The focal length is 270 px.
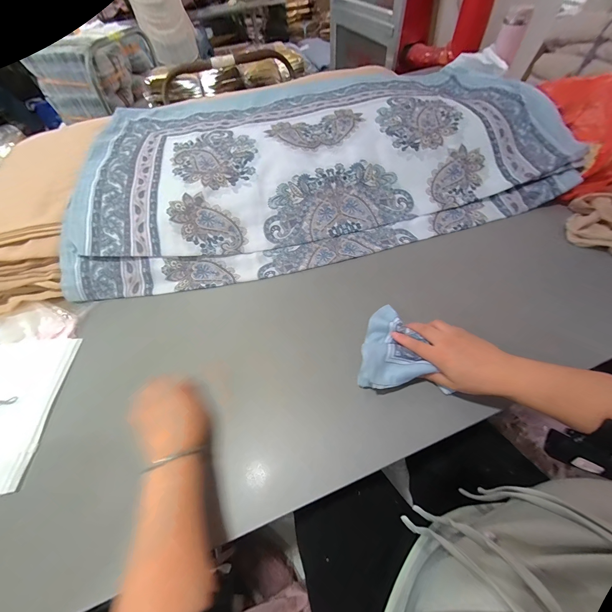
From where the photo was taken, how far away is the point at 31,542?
338 millimetres

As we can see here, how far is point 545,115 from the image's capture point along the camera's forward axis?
650mm

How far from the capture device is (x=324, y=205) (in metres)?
0.592

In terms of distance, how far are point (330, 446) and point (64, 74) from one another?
1.959 metres

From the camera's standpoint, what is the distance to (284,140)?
2.065ft

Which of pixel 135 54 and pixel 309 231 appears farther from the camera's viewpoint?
pixel 135 54

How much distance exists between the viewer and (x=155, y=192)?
1.889 feet

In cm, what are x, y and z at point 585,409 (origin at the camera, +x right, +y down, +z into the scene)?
(30.5, 11.3, 29.7)

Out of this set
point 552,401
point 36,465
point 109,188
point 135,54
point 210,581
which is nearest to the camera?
point 210,581

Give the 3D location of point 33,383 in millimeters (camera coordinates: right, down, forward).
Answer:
(-440, 125, 440)

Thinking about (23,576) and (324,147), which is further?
(324,147)

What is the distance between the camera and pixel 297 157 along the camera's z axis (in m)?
0.609

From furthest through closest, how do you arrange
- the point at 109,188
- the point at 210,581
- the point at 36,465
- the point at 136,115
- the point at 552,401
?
the point at 136,115, the point at 109,188, the point at 36,465, the point at 552,401, the point at 210,581

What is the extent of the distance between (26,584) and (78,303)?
39.9cm

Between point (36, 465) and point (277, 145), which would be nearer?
point (36, 465)

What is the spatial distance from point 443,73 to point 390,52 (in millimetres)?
570

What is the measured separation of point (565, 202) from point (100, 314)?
998 millimetres

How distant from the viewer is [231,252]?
0.556 metres

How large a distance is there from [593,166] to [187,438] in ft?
3.301

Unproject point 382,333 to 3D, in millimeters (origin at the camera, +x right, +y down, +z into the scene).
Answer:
(121, 44, 431)

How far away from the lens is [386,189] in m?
0.616

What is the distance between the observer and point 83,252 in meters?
0.517

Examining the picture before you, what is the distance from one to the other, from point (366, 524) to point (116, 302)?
561 mm
